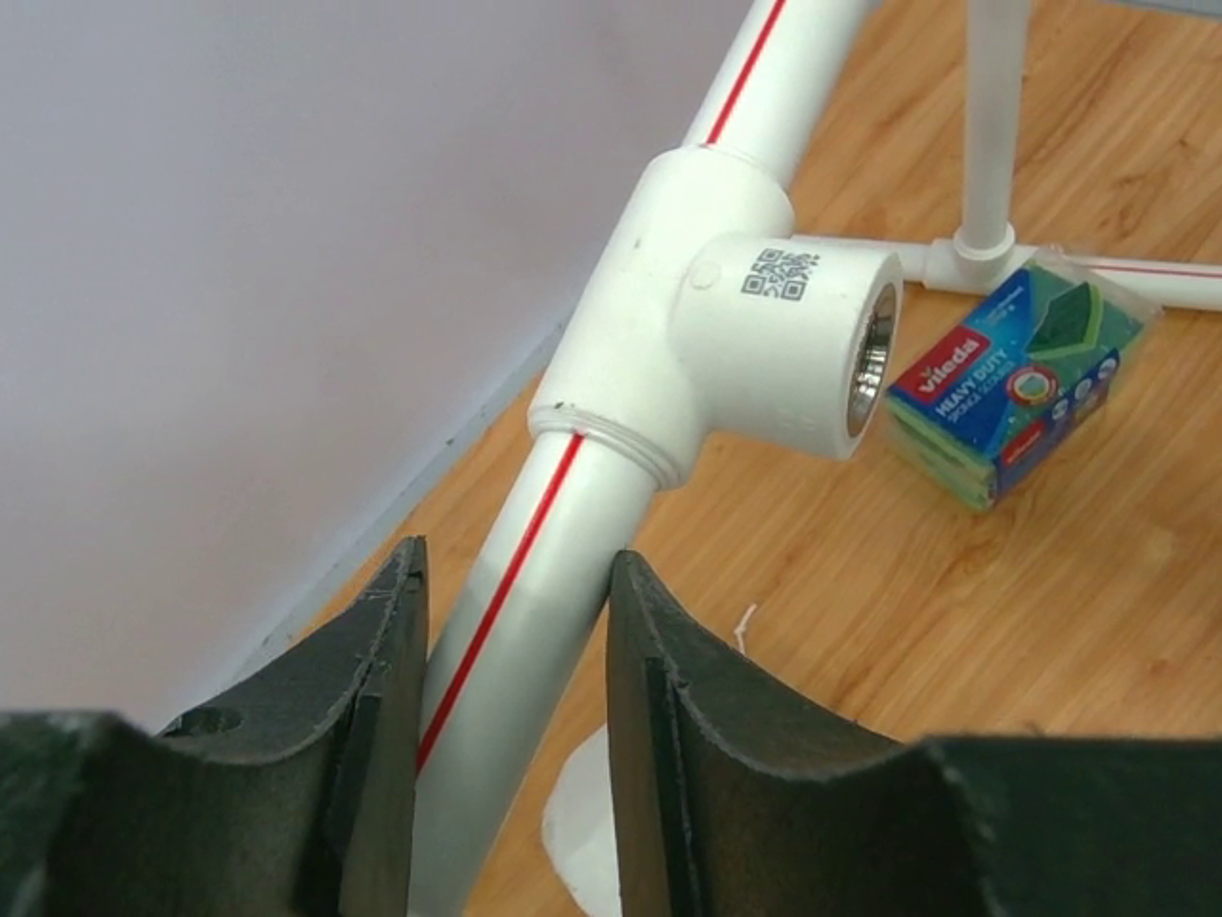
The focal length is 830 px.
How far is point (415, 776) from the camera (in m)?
0.119
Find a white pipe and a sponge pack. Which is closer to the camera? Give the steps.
White pipe: pixel (766, 104), depth: about 16.5 cm
Sponge pack: pixel (1012, 381), depth: about 44.9 cm
Compare the depths: 16.5 < 44.9
Closer: white pipe
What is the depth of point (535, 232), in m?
0.644
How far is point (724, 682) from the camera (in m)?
0.088
